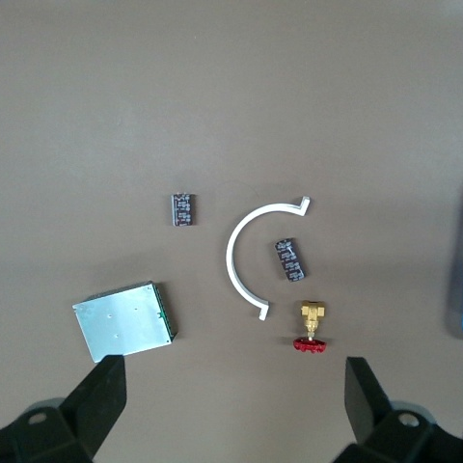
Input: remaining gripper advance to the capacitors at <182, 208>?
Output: 0.396 metres
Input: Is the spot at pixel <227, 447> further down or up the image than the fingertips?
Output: down
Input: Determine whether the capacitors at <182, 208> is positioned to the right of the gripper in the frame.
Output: no
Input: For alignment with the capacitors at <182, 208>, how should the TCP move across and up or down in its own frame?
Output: 0.103 metres to the left, 0.067 metres up
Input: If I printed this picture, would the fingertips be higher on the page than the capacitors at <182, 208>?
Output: no
